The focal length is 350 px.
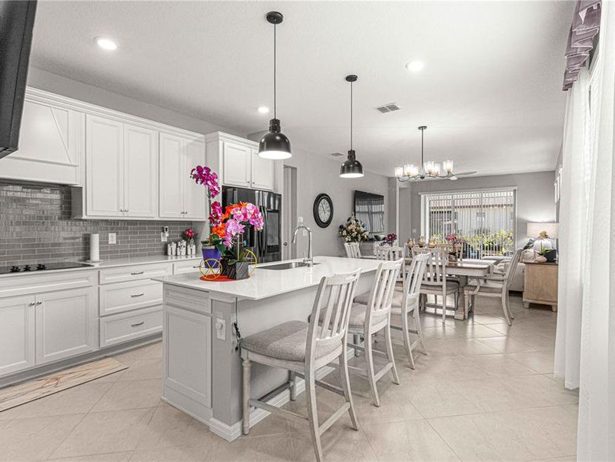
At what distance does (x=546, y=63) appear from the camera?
10.1ft

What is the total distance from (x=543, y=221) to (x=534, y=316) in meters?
4.59

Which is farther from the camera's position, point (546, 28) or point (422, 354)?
point (422, 354)

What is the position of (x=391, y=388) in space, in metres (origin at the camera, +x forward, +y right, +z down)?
(2.72, 0.65, 1.21)

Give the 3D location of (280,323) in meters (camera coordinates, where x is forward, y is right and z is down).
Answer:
(2.50, -0.19, 0.65)

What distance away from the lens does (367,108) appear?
4.19 m

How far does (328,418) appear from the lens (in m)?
2.10

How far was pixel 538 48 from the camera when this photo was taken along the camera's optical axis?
2.83m

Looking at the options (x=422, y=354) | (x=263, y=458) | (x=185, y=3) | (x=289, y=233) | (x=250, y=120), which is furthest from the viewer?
(x=289, y=233)

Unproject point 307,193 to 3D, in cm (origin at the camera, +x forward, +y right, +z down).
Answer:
(640, 0, -67)

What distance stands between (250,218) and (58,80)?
8.55ft

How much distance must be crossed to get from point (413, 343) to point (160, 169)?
10.7ft

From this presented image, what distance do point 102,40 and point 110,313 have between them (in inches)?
91.7

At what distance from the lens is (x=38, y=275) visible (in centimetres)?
289

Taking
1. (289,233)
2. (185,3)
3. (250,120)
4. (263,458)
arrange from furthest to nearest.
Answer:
(289,233) > (250,120) > (185,3) > (263,458)

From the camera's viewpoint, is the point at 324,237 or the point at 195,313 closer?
the point at 195,313

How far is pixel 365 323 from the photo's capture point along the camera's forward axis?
2.51 metres

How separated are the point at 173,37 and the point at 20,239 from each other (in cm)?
225

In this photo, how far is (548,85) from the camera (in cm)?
352

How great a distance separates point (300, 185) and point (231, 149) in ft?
6.36

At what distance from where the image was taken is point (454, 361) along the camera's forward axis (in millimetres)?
3246

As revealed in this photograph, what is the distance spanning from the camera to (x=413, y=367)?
3.07 meters

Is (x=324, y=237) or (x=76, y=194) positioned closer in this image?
(x=76, y=194)
